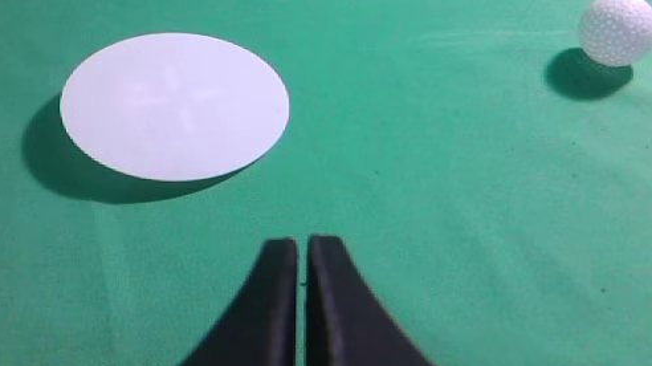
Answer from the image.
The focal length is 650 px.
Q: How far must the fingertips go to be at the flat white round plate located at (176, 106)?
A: 9.5 in
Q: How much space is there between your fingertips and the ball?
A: 11.7 in
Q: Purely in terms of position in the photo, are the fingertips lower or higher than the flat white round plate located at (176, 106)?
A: lower
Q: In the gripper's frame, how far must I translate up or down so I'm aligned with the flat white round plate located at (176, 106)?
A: 1.9 in down
